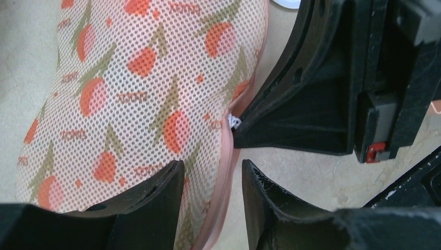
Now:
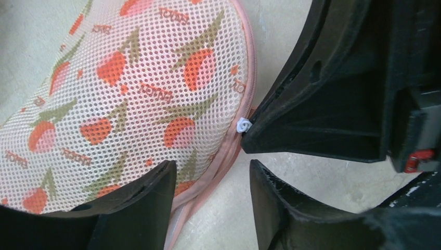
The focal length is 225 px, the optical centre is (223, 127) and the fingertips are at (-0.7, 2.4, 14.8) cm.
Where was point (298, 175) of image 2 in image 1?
[291, 179]
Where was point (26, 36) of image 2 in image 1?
[27, 33]
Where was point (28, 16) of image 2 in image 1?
[31, 14]
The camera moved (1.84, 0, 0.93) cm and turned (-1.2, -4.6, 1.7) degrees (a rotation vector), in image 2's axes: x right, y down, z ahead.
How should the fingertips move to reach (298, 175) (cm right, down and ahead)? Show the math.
Same point in image 1: (291, 179)
Lens distortion: small
With the camera's turn undone = (291, 179) rotated by (1.2, 4.6, -1.7) degrees = (312, 173)
Parallax in x = 312 - 298 = 14 px
Pixels from centre = 312 - 223 = 89 px
Depth = (focal length * move right - pixels from centre * move ahead) / parallax = (225 * 1.84 - 89 * 0.93) / 14 = (414 - 82.77) / 14 = 331.23 / 14 = 23.7 cm
Right of the camera = (x - centre x) * depth / focal length = (298 - 223) * 23.7 / 225 = 7.9 cm
Down from the camera = (y - centre y) * depth / focal length = (175 - 127) * 23.7 / 225 = 5.1 cm
From the fingertips = (right, down, depth) - fingertips = (7.9, 5.1, 23.7) - (-0.7, 2.4, 14.8) = (8.6, 2.7, 8.9) cm
Between the fingers? no
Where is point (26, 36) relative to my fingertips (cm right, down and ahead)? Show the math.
Same point in image 1: (27, 33)
Lens distortion: small
With the camera's turn undone = (27, 33) rotated by (1.2, 4.6, -1.7) degrees = (53, 39)
Parallax in x = 53 - 26 = 27 px
Pixels from centre = 53 - 223 = -170 px
Depth = (focal length * move right - pixels from centre * move ahead) / parallax = (225 * 1.84 - (-170) * 0.93) / 27 = (414 - (-158.1)) / 27 = 572.1 / 27 = 21.2 cm
Right of the camera: about -18.9 cm
Down from the camera: about -8.7 cm
From the fingertips = (right, down, depth) - fingertips = (-18.9, -8.7, 21.2) - (-0.7, 2.4, 14.8) = (-18.2, -11.1, 6.4) cm
Between the fingers? no
